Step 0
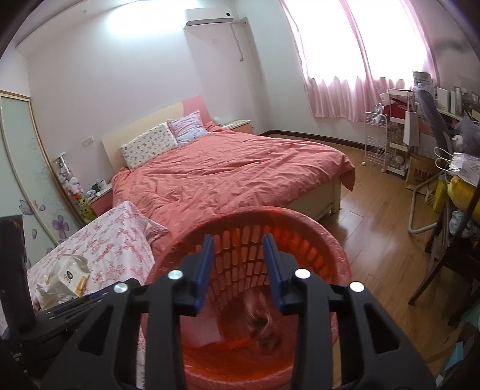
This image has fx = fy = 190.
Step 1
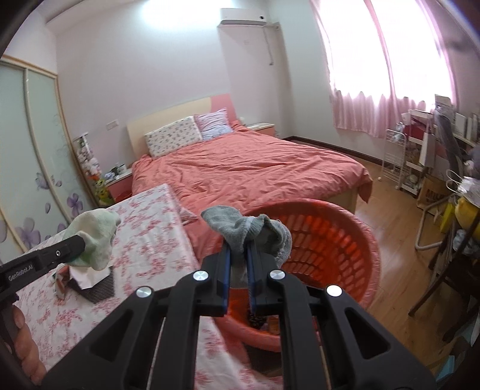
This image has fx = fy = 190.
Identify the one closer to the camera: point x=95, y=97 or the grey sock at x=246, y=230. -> It's the grey sock at x=246, y=230.
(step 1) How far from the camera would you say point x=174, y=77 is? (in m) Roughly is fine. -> Around 2.0m.
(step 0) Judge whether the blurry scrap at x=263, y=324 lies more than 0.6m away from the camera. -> Nope
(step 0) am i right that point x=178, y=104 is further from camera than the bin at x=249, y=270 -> Yep
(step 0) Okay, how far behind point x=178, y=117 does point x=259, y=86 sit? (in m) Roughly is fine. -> Just about 0.6m.
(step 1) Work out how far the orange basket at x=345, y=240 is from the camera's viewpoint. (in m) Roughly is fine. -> The orange basket at x=345, y=240 sits about 0.3m away.
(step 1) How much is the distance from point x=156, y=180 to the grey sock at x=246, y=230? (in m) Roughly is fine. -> Roughly 1.4m in a straight line.
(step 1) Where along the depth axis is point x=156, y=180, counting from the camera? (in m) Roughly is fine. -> I'd say 1.4m.
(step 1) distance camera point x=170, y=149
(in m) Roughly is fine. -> About 2.1m from the camera.
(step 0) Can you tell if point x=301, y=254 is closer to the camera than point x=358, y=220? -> Yep
